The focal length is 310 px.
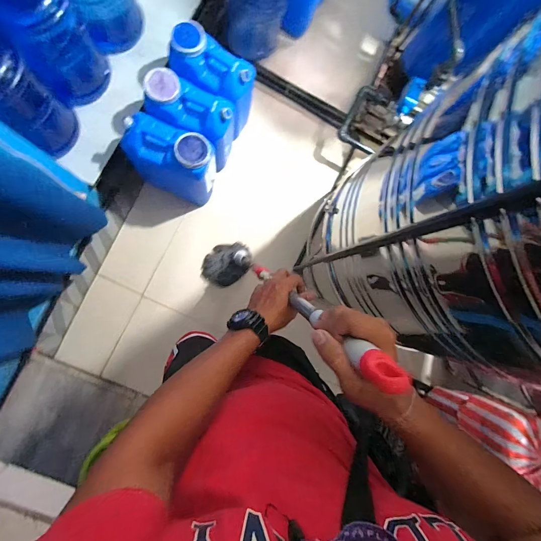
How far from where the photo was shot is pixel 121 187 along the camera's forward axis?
4.738 ft

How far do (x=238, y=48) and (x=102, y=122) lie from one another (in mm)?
741

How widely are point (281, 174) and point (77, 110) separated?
2.988ft

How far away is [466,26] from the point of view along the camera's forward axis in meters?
1.033

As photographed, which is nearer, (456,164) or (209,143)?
(456,164)

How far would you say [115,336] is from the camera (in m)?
1.396

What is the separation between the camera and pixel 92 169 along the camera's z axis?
48.83 inches

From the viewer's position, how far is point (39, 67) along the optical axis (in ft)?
3.165

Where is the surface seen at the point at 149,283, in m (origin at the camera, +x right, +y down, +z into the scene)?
(-0.565, 0.060, 1.431)

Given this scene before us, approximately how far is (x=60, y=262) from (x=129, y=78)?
0.805 meters

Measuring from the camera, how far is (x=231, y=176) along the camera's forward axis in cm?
155.7

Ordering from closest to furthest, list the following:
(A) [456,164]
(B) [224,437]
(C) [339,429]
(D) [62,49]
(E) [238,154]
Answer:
(B) [224,437], (C) [339,429], (A) [456,164], (D) [62,49], (E) [238,154]

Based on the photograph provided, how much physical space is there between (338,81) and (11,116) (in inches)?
59.12

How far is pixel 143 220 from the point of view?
4.592 ft

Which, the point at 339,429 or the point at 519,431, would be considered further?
the point at 519,431

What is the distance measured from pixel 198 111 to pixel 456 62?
92.7 centimetres

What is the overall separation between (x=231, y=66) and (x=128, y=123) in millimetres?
425

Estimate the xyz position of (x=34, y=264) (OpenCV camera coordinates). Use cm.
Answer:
(-92.0, -2.5, 120.0)

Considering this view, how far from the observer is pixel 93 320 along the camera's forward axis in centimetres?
137.1

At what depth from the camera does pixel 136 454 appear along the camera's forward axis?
320mm

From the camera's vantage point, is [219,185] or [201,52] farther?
[219,185]

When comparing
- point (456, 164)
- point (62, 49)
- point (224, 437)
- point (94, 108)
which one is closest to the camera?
point (224, 437)

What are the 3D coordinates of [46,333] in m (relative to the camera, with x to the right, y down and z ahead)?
(-0.945, 0.266, 1.294)
